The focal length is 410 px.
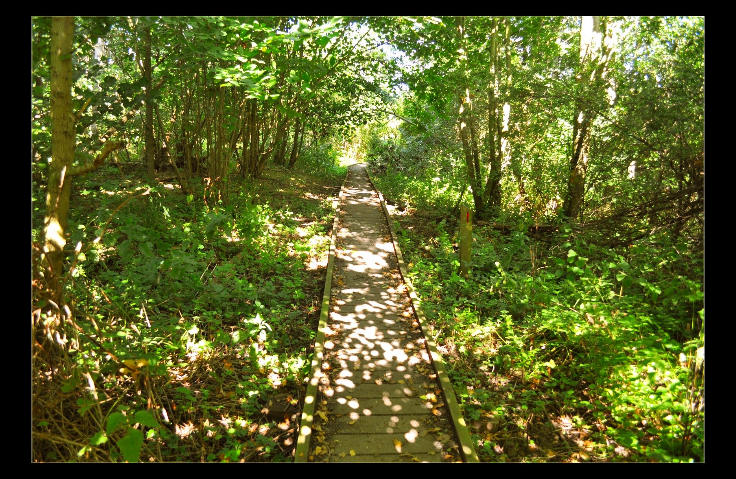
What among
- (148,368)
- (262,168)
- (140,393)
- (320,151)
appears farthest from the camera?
(320,151)

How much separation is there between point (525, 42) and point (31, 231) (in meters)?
11.6

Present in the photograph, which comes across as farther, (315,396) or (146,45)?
(146,45)

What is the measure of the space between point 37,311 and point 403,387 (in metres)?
3.24

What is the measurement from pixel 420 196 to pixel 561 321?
938cm

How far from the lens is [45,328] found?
3.04 m

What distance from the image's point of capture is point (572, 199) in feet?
26.0

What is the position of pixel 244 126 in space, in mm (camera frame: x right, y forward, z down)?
(-3535, 11766, -3248)

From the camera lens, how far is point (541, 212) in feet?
30.9

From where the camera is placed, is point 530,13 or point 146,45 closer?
point 530,13

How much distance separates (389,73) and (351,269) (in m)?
7.36

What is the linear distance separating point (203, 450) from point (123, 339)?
1.19 m

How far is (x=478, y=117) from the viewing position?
9.93 meters

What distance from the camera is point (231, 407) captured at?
13.2 feet

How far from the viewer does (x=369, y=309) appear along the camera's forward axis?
602cm

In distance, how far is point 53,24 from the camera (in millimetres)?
3178

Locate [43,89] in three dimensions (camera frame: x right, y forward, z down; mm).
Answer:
(-2792, 3541, -1293)

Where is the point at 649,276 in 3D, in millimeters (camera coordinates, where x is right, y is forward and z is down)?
(3198, 4668, 418)

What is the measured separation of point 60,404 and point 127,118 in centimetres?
392

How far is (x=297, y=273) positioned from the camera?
712cm

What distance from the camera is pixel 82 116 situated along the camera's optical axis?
12.6ft

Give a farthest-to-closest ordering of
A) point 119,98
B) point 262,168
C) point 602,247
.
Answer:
point 262,168 > point 602,247 > point 119,98

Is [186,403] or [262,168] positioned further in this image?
[262,168]
